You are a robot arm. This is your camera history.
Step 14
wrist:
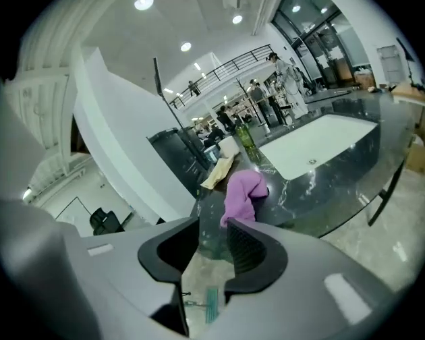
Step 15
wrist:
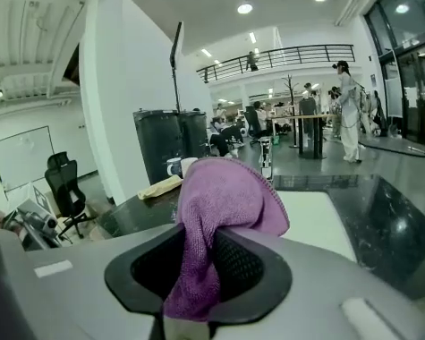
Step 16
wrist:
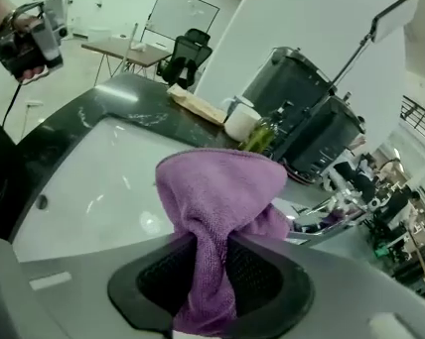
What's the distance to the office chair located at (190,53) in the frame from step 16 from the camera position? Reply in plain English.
The depth of the office chair located at (190,53) in the frame from step 16 is 166.4cm.
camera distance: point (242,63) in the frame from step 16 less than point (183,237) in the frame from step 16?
no
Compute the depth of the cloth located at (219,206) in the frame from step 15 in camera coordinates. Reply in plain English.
The z-distance from the camera to the cloth located at (219,206) in the frame from step 15 is 10.3cm.
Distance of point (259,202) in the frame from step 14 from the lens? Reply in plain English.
Measured from the camera, point (259,202) in the frame from step 14 is 19.9cm away.
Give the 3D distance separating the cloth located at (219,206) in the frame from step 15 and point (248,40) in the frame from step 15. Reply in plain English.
From the cloth located at (219,206) in the frame from step 15 to point (248,40) in the frame from step 15 it is 673.8cm.
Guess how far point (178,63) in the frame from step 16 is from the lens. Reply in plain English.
The photo places point (178,63) in the frame from step 16 at a depth of 174.0cm.
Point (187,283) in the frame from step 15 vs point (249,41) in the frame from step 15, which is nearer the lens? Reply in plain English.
Of point (249,41) in the frame from step 15 and point (187,283) in the frame from step 15, the one nearer the lens is point (187,283) in the frame from step 15.
